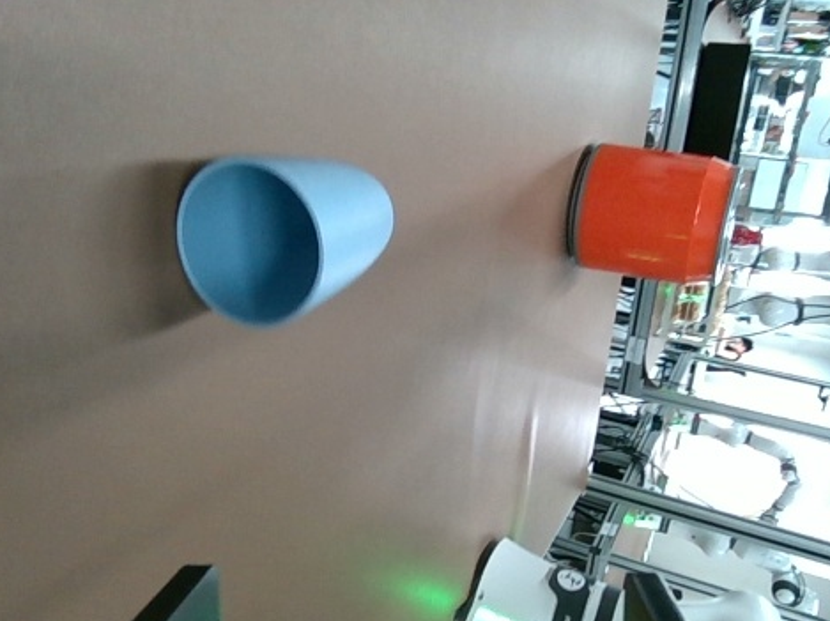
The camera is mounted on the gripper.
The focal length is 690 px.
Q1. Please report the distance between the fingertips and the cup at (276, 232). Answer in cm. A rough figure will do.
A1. about 25 cm

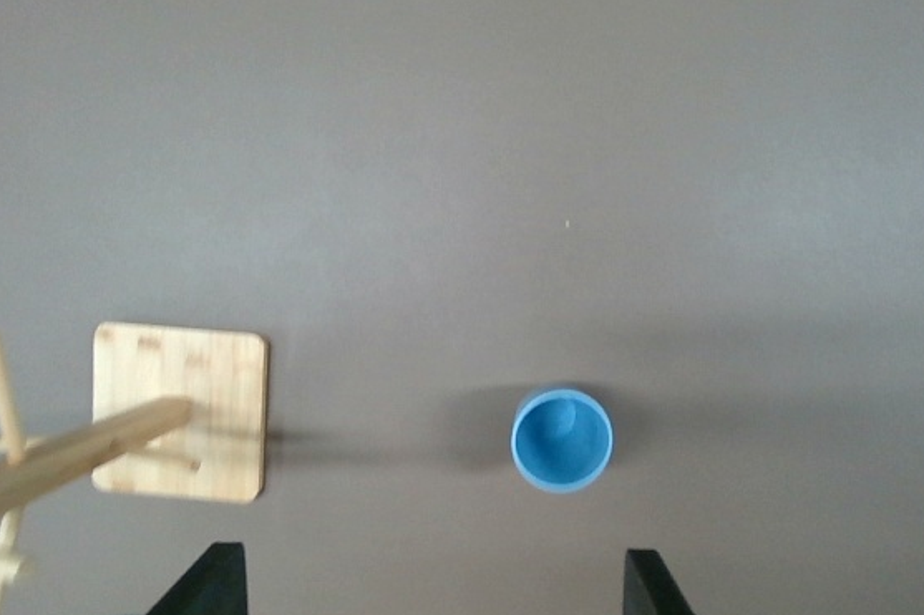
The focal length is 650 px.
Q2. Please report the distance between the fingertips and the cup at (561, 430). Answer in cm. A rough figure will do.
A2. about 44 cm

